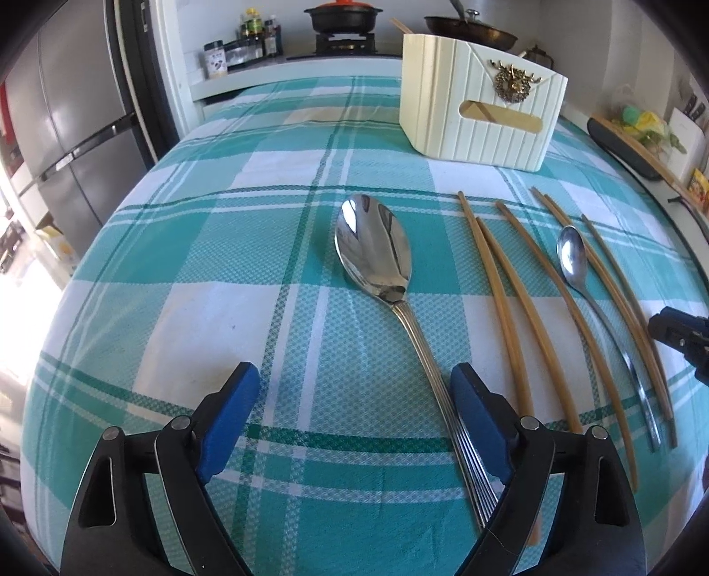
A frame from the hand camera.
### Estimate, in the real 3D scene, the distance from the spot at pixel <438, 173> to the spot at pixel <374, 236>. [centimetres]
12.8 cm.

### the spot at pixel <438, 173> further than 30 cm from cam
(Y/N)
N.

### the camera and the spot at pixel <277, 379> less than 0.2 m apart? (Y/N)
Y.

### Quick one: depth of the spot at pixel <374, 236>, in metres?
0.142 m.

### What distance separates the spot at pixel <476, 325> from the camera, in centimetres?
13.1 cm.

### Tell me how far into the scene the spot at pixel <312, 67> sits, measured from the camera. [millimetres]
472 mm.

